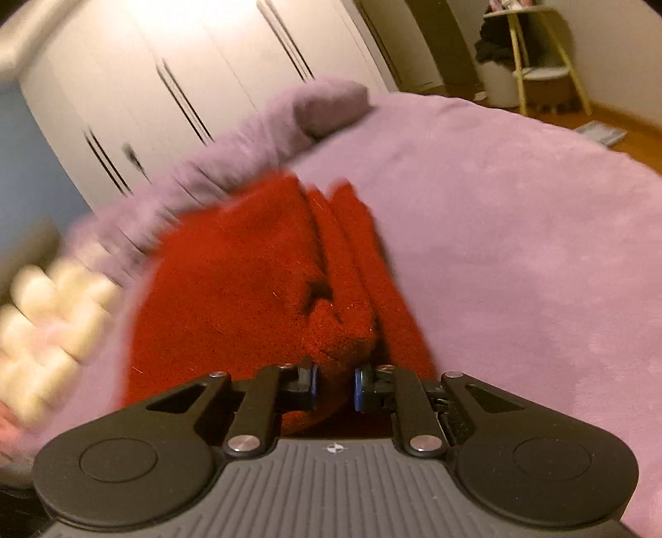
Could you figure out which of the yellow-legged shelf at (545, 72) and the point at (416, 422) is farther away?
The yellow-legged shelf at (545, 72), I'd say.
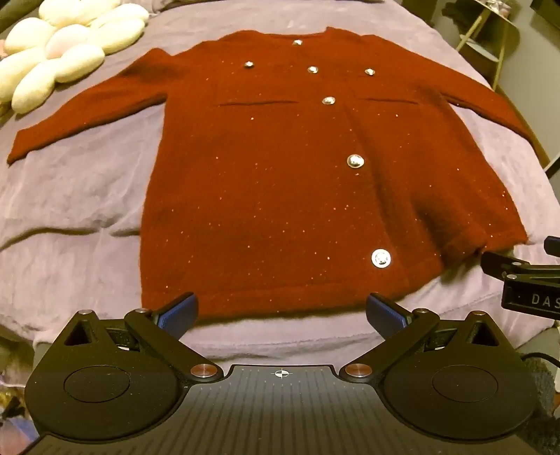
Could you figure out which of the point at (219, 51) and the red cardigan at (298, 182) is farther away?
The point at (219, 51), I'd say.
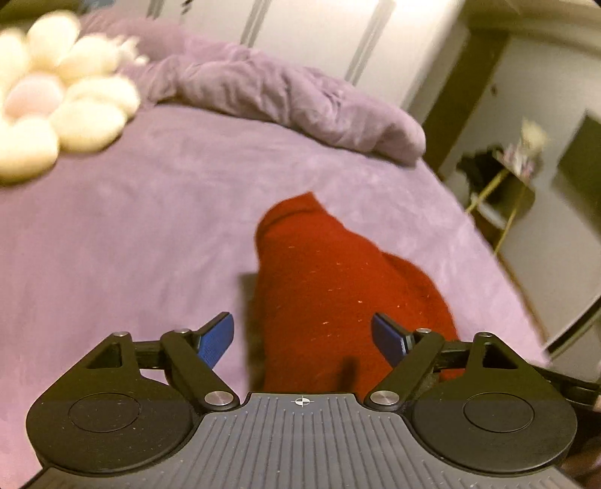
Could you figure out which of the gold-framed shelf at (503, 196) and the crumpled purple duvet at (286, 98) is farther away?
The gold-framed shelf, I'd say.
